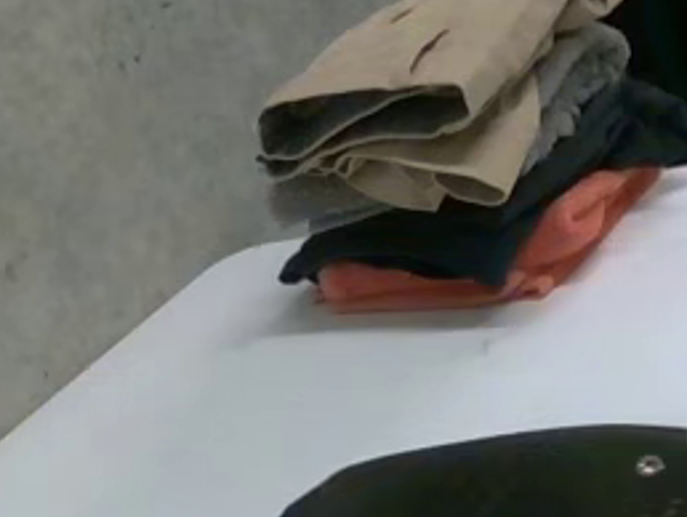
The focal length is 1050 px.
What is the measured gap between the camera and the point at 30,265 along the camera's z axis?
2.773ft

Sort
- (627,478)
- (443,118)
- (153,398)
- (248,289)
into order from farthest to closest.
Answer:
(248,289) → (153,398) → (443,118) → (627,478)

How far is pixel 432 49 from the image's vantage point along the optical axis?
0.62 m

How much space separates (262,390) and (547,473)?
46.1 centimetres

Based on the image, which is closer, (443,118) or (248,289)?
(443,118)

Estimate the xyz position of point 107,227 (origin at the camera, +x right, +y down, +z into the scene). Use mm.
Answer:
(-210, -28, 917)

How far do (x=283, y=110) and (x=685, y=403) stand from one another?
289mm

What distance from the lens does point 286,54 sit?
115.7cm

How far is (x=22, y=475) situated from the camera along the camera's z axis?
2.367 ft

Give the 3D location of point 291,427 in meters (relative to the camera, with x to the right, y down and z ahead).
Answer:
(-0.032, 0.099, 0.628)

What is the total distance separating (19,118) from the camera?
2.786 feet

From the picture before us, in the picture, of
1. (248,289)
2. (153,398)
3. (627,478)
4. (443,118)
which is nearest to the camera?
(627,478)

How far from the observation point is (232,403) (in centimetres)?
68.8

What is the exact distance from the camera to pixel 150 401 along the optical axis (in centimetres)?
75.1

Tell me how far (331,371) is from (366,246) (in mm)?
86

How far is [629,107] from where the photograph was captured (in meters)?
0.71

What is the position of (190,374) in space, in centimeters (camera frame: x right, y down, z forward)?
(-11.3, 8.4, 76.9)

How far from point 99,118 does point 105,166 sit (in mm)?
44

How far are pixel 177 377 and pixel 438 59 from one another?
319mm

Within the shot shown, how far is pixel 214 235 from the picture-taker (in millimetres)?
1031

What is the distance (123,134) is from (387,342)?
0.39m

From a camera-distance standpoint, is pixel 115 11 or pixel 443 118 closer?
pixel 443 118
